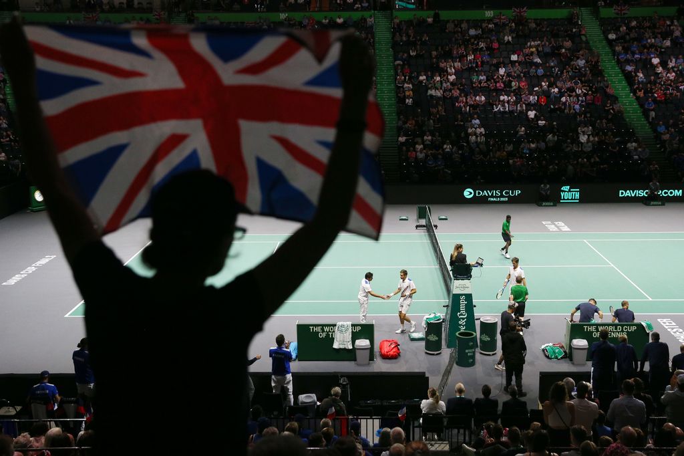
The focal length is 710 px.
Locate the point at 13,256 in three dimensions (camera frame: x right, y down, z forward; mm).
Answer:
(-12090, 1045, 25984)

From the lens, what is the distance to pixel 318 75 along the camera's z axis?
95.1 inches

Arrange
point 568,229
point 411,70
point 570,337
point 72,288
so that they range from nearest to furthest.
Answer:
point 570,337 → point 72,288 → point 568,229 → point 411,70

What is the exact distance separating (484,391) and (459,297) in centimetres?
521

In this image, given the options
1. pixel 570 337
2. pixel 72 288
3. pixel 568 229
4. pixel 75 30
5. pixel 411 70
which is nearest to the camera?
pixel 75 30

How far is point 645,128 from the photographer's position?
39781 mm

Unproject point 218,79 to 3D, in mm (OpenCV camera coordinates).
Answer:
(-431, -518, 2457)

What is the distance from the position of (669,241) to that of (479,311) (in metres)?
11.5

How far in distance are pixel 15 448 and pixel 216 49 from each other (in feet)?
26.9

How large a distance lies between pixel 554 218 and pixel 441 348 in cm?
1662

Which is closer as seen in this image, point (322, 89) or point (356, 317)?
point (322, 89)

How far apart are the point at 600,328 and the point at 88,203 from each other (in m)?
16.4

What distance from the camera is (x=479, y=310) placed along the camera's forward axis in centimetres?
2047

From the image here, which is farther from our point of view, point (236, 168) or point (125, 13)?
point (125, 13)

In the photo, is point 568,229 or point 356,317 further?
point 568,229

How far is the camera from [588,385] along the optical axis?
38.5 ft

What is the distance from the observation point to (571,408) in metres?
10.9

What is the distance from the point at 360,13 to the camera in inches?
1874

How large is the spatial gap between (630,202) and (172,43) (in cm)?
3639

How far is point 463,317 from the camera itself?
690 inches

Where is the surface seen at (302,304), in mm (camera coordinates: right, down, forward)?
(-1171, 2292, 21141)

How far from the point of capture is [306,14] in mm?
46812

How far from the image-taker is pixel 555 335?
18406mm
